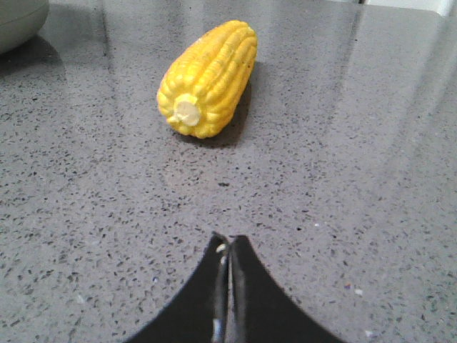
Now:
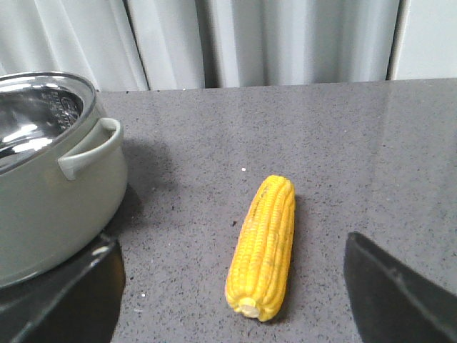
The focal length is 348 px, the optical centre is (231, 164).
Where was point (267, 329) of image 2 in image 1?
[207, 151]
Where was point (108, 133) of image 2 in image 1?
out of view
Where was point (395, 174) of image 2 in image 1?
[367, 58]
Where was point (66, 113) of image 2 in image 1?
out of view
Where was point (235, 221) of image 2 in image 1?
hidden
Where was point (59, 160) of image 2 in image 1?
out of view
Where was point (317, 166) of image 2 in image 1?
[283, 45]
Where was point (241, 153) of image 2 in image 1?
[198, 28]
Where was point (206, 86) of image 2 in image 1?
out of view
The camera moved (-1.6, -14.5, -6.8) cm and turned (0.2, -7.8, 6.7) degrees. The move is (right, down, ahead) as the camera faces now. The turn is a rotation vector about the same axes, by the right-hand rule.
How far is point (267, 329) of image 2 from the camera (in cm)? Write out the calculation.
Same point in image 1: (207, 151)
Lens distortion: small
Corrected for the turn = (207, 151) rotated by (-0.2, 7.8, -6.7) degrees = (253, 152)
Parallax in y = 152 - 329 = -177 px
Pixels from centre = 152 - 164 = -12 px
Depth = (focal length * move down - pixels from centre * move ahead) / parallax = (348 * (-14.5) - (-12) * (-6.8)) / (-177) = (-5046 - 81.6) / (-177) = -5127.6 / (-177) = 29.0 cm
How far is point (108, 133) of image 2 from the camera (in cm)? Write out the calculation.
Same point in image 1: out of view, so can't triangulate
Depth by eye ≈ 35.9 cm
